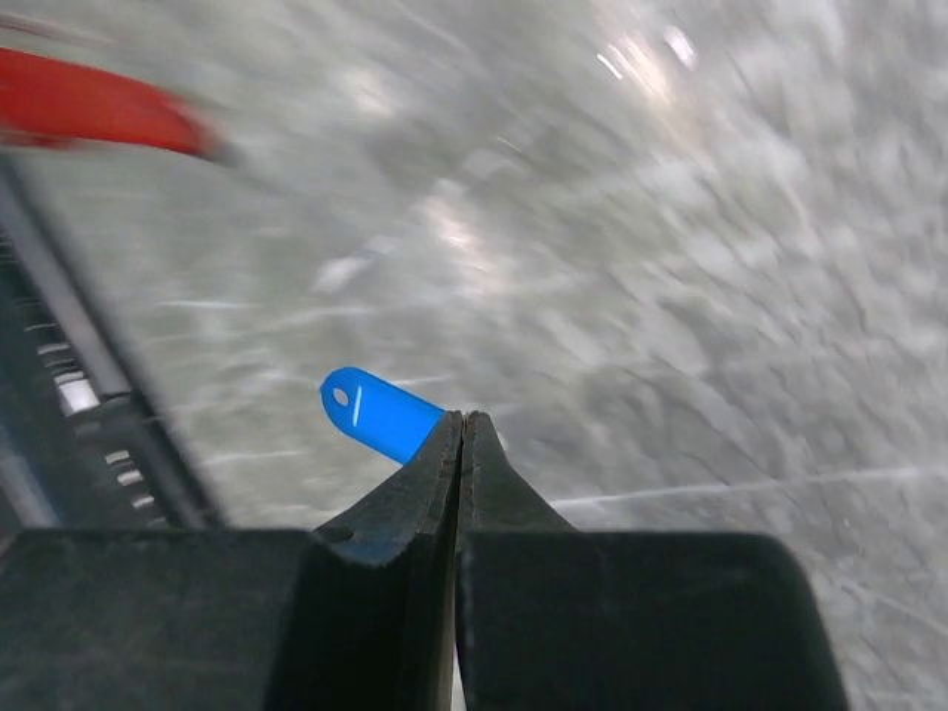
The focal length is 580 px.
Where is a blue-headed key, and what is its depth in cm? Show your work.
Location: (387, 418)
Edge pixels: (361, 442), (390, 383)
Apparent size = √((390 − 361)² + (442 − 383)²) = 66 px
Actual size ≈ 1.9 cm
Depth = focal length × actual size ÷ apparent size = 580 × 1.9 ÷ 66 = 16.7 cm
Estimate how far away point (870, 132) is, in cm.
16.3
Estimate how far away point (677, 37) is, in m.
0.174
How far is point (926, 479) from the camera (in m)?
0.173
